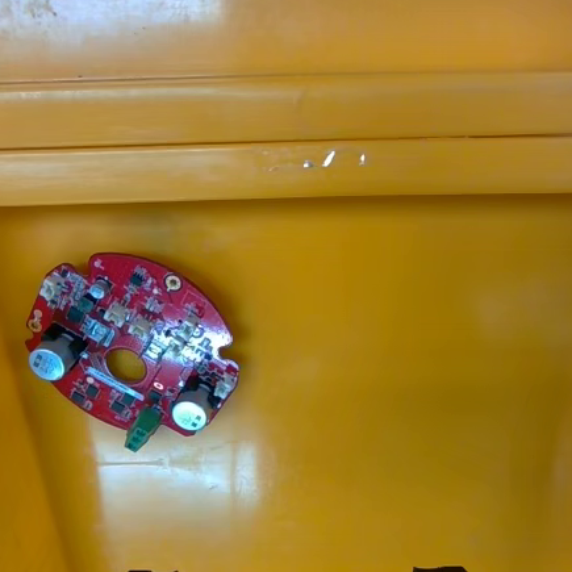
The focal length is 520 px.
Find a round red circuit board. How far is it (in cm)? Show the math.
Position in the image: (130, 350)
Edge pixels: (38, 296), (231, 392)
Span in pixels = √((231 − 38)² + (392 − 296)²) = 216 px
Actual span ≈ 9.0 cm
Distance from the camera = focal length × actual span ÷ span in pixels = 520 × 9.0 ÷ 216 = 21.7 cm
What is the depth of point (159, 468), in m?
0.264
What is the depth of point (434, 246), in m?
0.217
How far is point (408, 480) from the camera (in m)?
0.266
